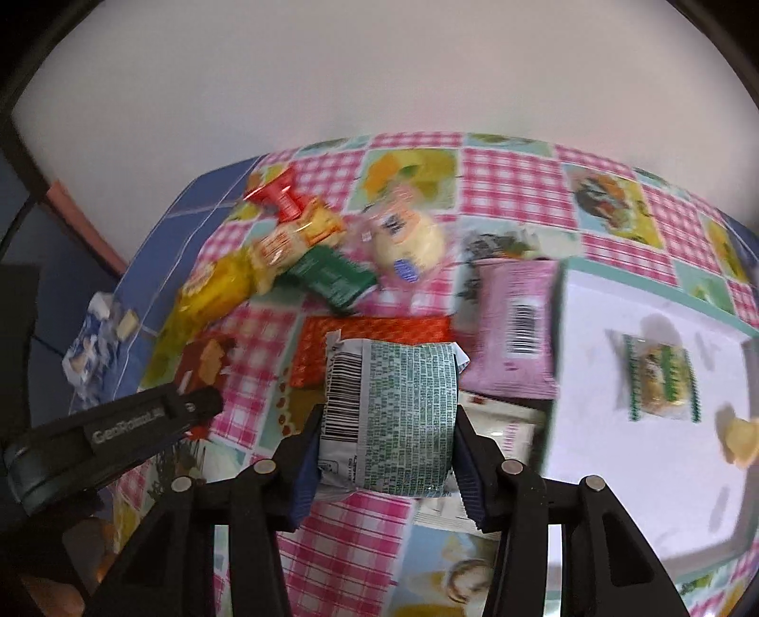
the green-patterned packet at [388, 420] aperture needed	5 cm.
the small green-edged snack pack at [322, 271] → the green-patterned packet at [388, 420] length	16 cm.
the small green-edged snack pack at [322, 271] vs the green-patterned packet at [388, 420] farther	The small green-edged snack pack.
